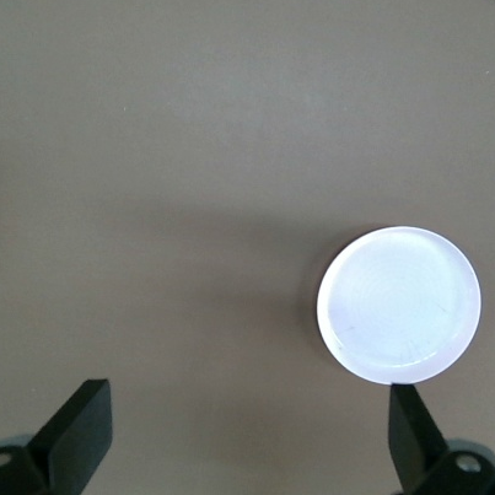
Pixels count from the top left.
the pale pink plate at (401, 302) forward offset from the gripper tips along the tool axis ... 37.8 cm
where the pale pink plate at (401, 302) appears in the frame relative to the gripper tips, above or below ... above
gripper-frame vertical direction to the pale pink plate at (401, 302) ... down
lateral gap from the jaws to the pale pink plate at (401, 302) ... 14.8 cm to the right
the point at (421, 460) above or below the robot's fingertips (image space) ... below
